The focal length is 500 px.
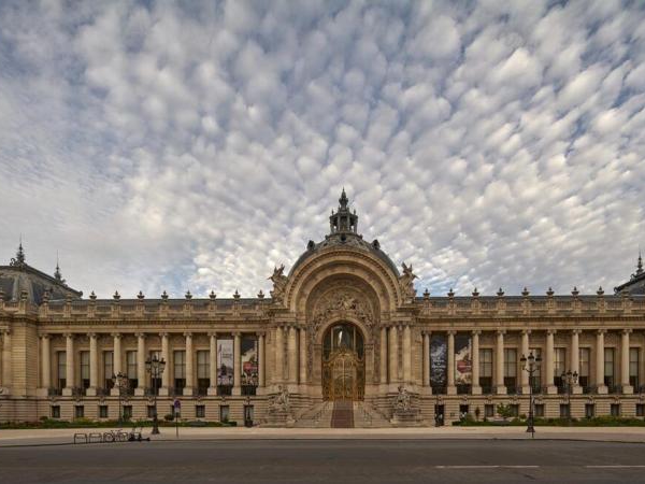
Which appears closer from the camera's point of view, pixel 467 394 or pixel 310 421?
pixel 310 421

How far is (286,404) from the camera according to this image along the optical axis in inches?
1883

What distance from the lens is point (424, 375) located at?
184 feet

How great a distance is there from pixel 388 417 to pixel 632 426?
73.6 feet

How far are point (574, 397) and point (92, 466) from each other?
4970 centimetres

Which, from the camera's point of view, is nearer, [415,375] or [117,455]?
[117,455]

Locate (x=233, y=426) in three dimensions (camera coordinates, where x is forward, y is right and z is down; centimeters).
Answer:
(4960, -861, 1800)

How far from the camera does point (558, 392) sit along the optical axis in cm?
5476

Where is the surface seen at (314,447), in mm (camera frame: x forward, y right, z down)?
(28196, -430, 11504)

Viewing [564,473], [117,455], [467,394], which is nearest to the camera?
[564,473]

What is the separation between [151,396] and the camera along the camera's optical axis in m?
58.2

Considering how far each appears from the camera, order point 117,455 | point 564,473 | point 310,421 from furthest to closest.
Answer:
1. point 310,421
2. point 117,455
3. point 564,473

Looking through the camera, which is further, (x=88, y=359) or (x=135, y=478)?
(x=88, y=359)

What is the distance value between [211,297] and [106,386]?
1608 centimetres

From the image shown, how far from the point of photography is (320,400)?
2185 inches

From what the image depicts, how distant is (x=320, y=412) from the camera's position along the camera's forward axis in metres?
48.5

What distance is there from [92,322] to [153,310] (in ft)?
22.1

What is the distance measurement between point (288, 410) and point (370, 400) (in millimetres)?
10688

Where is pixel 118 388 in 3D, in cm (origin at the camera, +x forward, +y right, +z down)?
(5830, -2306, 1668)

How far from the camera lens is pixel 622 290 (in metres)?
63.3

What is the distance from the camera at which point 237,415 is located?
56453mm

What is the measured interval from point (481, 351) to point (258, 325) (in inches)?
1017

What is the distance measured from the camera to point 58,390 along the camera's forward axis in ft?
196
